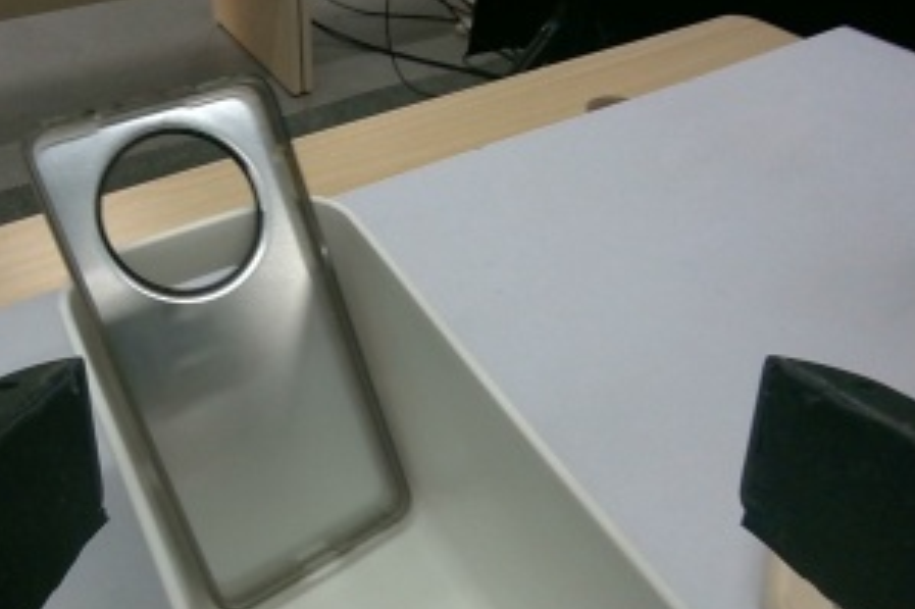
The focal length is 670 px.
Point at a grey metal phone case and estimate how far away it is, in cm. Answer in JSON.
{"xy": [234, 356], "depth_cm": 22.3}
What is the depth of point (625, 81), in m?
0.54
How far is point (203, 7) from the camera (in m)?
2.19
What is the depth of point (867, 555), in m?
0.07
